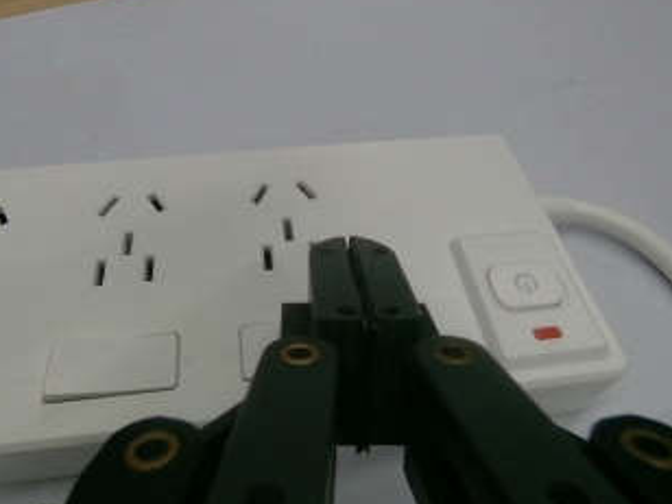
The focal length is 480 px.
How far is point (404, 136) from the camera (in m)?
0.195
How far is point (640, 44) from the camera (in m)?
0.238
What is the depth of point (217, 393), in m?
0.105
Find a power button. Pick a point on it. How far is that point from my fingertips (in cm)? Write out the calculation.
Where the fingertips would meet: pixel (339, 282), depth ≈ 11.4 cm
Power button: pixel (524, 284), depth ≈ 12.2 cm
Forward = object depth − fingertip depth = 12.2 − 11.4 = 0.8 cm
Right of the fingertips ≈ 4.9 cm
Down from the fingertips ≈ 0.1 cm
Straight-line distance = √(forward² + right² + down²) = √(0.8² + 4.9² + 0.1²) = 5.0 cm
